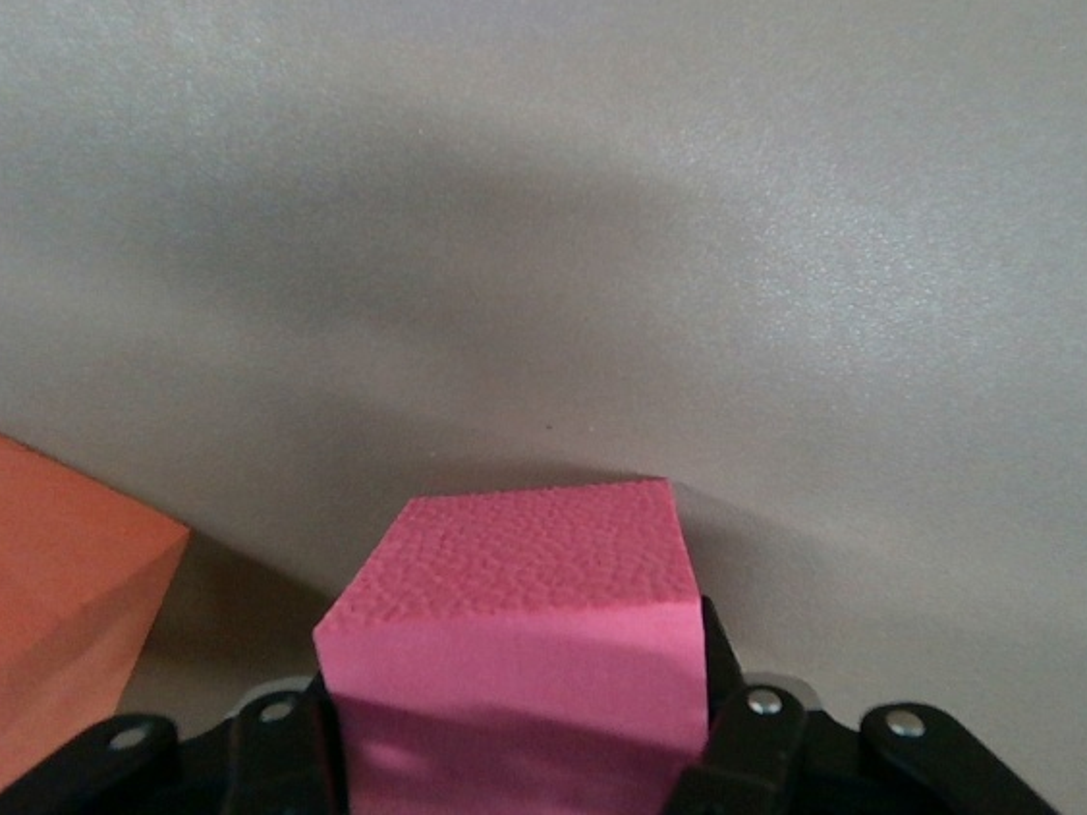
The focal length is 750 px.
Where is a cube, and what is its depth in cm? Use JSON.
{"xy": [512, 646], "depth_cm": 11.1}
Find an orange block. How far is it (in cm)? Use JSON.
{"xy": [74, 562], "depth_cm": 14.8}
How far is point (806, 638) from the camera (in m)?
0.17
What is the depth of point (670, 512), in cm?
14.6
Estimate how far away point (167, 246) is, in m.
0.16
